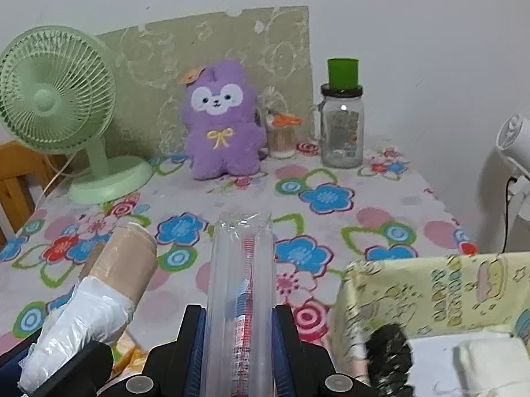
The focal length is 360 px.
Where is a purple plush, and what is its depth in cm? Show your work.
Location: (224, 140)
Endpoints: (185, 123), (254, 115)
Span in the image = √((254 − 185)² + (123 − 115)²) = 69 px
Actual span ≈ 12.5 cm
Distance from the camera = focal length × actual span / span in the image = 360 × 12.5 / 69 = 65.2 cm
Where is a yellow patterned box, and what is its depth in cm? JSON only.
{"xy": [519, 293], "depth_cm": 23.9}
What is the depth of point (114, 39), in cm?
61.8
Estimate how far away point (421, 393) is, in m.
0.242
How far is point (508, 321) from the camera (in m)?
0.256
